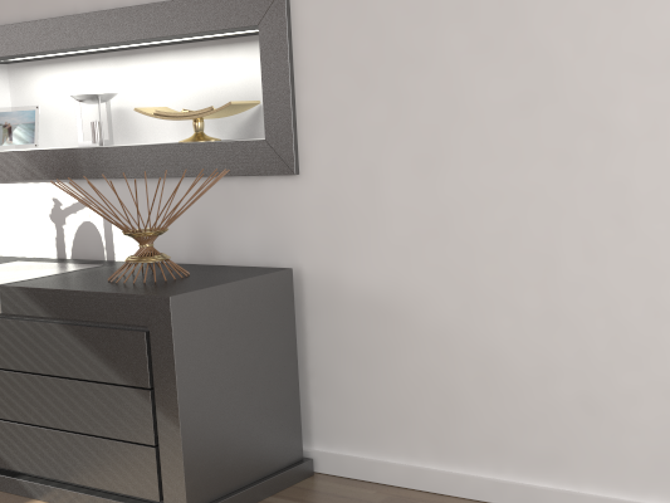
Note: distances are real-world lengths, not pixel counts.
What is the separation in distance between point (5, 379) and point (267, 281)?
0.81 m

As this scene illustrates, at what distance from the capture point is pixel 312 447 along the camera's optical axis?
323 cm

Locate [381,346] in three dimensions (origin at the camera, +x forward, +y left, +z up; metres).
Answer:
(3.05, -0.13, -0.26)

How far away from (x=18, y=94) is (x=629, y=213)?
96.0 inches

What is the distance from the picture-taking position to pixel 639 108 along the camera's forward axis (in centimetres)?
257

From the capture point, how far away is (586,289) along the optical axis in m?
2.69

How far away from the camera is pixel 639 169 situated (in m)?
2.58

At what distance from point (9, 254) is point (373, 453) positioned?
1.58m

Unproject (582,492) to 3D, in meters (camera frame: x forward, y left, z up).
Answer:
(2.76, -0.62, -0.60)

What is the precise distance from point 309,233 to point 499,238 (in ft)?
1.92

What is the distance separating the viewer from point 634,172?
2590 millimetres

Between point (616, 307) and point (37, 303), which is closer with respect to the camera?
point (616, 307)

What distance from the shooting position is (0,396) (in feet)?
10.3

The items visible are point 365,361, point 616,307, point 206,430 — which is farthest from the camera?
point 365,361

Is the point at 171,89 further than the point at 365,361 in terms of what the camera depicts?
Yes

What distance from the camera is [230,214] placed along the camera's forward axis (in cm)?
329

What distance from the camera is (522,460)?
2842 millimetres

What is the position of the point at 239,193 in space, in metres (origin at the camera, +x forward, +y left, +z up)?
(3.26, 0.28, 0.17)

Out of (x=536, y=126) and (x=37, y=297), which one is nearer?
(x=536, y=126)

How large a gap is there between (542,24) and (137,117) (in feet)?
5.28

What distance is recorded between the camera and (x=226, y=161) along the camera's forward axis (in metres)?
3.25

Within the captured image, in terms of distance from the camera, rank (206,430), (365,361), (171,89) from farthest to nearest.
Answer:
(171,89) > (365,361) > (206,430)

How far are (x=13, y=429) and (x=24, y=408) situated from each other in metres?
0.09
